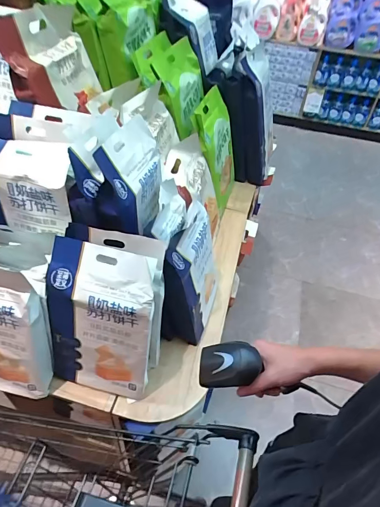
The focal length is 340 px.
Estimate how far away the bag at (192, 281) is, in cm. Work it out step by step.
Endpoints: (193, 199), (189, 344)
Actual size ≈ 35.4 cm
Size in the image = √((193 − 189)² + (344 − 199)²) = 145 px
Distance from the camera = focal length × actual size / size in the image = 340 × 35.4 / 145 = 83.0 cm
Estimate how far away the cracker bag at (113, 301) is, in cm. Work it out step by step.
Endpoints: (105, 230), (105, 392)
Actual size ≈ 34.4 cm
Size in the image = 392 − 230 = 162 px
Distance from the camera = focal length × actual size / size in the image = 340 × 34.4 / 162 = 72.2 cm
